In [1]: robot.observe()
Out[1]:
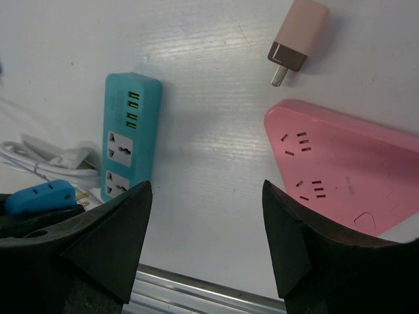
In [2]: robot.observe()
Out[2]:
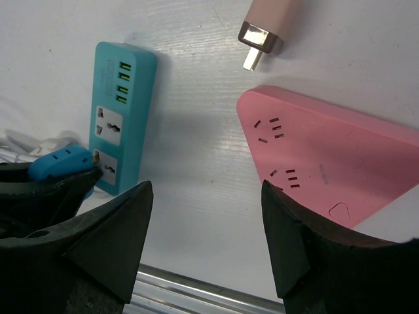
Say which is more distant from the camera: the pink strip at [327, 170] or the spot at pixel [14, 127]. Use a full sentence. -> Of the pair the pink strip at [327, 170] and the spot at pixel [14, 127], the one farther out is the spot at pixel [14, 127].
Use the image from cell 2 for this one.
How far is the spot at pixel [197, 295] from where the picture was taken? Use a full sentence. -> From where the picture was taken, the spot at pixel [197, 295] is about 32.7 centimeters away.
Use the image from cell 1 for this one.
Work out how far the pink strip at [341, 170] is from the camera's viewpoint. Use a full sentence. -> From where the picture was taken, the pink strip at [341, 170] is about 19.4 centimeters away.
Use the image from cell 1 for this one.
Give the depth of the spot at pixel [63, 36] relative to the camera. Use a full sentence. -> The camera sees the spot at pixel [63, 36] at a depth of 30.1 centimeters.
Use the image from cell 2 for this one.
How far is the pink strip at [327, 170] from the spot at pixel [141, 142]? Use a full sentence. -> From the pink strip at [327, 170] to the spot at pixel [141, 142] it is 19.2 centimeters.
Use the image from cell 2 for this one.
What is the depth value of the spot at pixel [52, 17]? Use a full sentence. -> From the look of it, the spot at pixel [52, 17] is 28.6 centimeters from the camera.
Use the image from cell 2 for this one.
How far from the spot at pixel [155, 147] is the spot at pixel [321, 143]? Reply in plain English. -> Straight-line distance, the spot at pixel [321, 143] to the spot at pixel [155, 147]: 17.6 centimeters.
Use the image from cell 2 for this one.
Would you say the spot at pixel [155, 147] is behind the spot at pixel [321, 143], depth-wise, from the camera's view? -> Yes.
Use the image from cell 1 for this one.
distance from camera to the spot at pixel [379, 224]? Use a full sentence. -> The spot at pixel [379, 224] appears at a camera distance of 19.4 centimeters.
